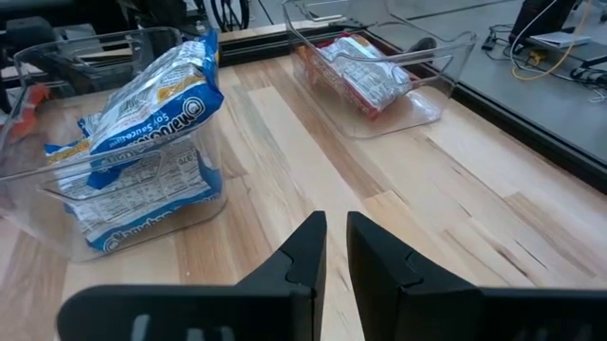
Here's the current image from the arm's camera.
Straight-line distance, the surface at (115, 306) to the surface at (513, 77): 9.8 feet.
Depth-wise, of the surface at (115, 306) and the surface at (430, 29), the nearer is the surface at (115, 306).
The distance between the camera and the surface at (126, 188) comes out to 0.8 feet.
Measured from the camera, the surface at (513, 77) is 7.9 feet away.
The surface at (490, 68) has a depth from the camera of 8.2 feet.
Of the surface at (470, 18) and the surface at (564, 116), the one nearer the lens is the surface at (564, 116).
